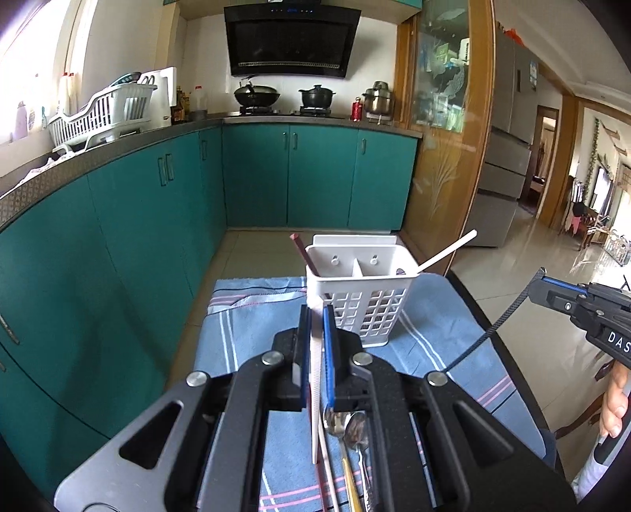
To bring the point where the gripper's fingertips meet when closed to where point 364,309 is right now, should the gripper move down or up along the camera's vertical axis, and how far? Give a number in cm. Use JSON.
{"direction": "down", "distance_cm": 4.6}

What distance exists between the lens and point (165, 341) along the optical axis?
2.270 ft

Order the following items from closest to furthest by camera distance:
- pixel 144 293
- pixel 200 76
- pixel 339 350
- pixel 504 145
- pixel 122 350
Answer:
pixel 339 350
pixel 122 350
pixel 144 293
pixel 504 145
pixel 200 76

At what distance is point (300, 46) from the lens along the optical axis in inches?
50.39

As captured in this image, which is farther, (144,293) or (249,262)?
(249,262)

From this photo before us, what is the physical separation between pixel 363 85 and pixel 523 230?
8.473ft

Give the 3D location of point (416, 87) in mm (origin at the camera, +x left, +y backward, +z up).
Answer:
(-755, -1400, 1223)

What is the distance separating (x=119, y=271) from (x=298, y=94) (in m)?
1.759

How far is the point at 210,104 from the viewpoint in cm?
156.8

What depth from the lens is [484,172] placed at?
139.2 cm

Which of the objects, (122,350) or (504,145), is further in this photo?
(504,145)

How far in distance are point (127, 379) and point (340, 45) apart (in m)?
2.128

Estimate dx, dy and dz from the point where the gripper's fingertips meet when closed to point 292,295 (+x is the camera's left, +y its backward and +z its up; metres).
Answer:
(0.045, -0.329, -0.053)

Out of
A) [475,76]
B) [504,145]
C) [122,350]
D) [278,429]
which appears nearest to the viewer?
[278,429]

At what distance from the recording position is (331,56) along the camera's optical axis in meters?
1.374

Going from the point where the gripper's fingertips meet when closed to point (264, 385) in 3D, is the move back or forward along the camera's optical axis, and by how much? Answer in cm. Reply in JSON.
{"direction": "back", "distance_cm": 6.9}

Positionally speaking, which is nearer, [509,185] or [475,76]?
[475,76]

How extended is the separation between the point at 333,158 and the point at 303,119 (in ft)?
1.030

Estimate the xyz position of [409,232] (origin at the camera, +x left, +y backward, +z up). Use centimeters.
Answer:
(-68.8, -168.9, 13.1)

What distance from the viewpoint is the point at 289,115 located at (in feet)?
4.214

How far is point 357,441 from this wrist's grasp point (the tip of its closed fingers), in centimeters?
23.5

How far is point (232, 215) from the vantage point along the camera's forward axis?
1592 mm

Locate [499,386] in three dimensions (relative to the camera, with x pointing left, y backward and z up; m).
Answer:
(-0.321, -0.282, -0.239)

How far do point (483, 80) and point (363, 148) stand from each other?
0.882 m

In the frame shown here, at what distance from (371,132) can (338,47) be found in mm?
757

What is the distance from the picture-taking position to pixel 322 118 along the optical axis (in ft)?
4.287

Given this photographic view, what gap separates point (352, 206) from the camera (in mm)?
1653
